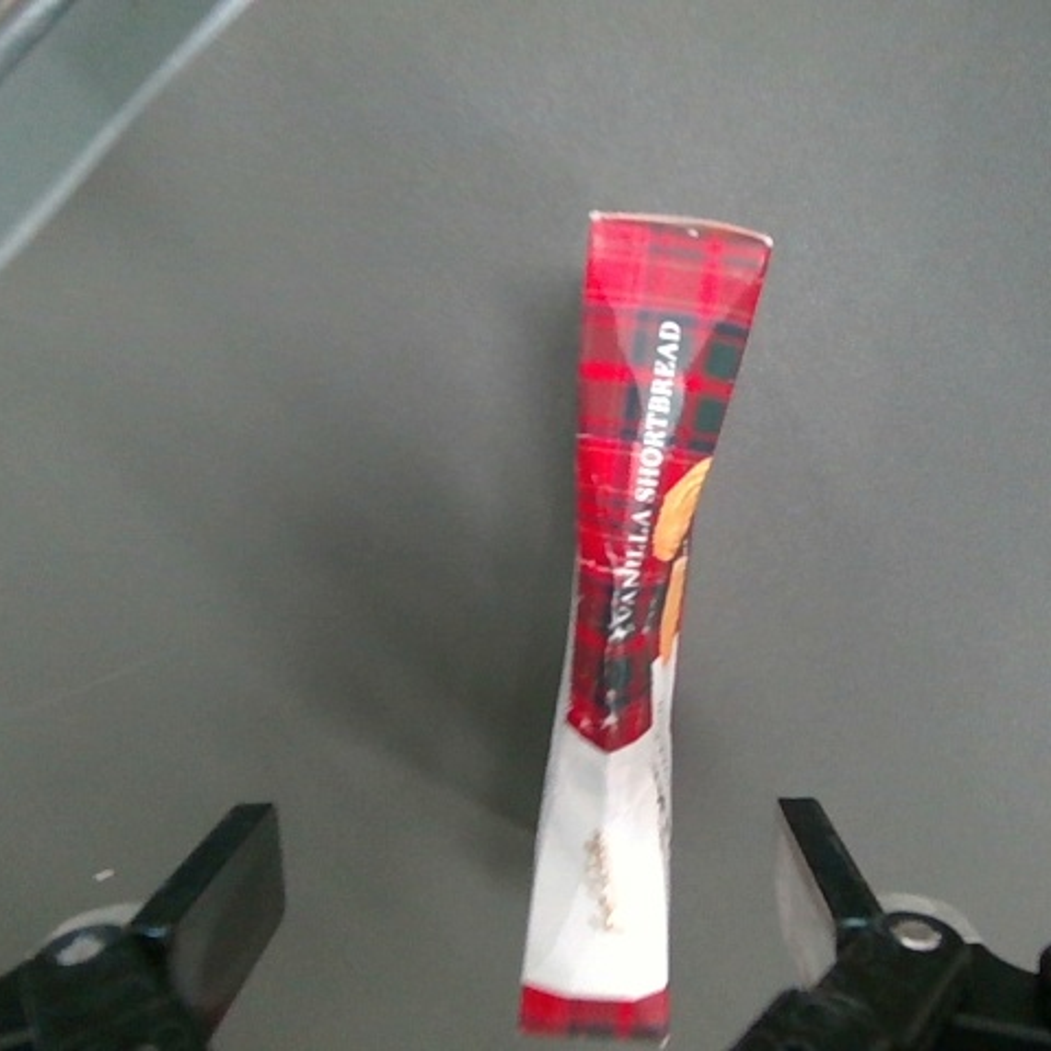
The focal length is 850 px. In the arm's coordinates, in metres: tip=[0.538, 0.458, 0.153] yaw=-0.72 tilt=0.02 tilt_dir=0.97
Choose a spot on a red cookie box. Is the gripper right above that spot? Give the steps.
Red cookie box: pixel (644, 506)
Spot straight below the gripper: (550, 618)
Gap right in the picture ≈ 0.027 m
Gap up in the picture ≈ 0.054 m
Picture right, in the arm's axes = (cos(yaw), sin(yaw)) = (cos(-0.72), sin(-0.72)) = (0.752, -0.659)
Picture up, in the arm's axes = (-sin(yaw), cos(yaw)) = (0.659, 0.752)
Move = gap right * picture right + gap up * picture up = 0.027 * (0.752, -0.659) + 0.054 * (0.659, 0.752) = (0.056, 0.023) m
New position = tip + move = (0.538, 0.458) + (0.056, 0.023) = (0.594, 0.481) m
Distance to move = sqrt(0.056^2 + 0.023^2) = 0.061 m
Lined up (within 0.02 m)? 0.061 >= 0.02, so no
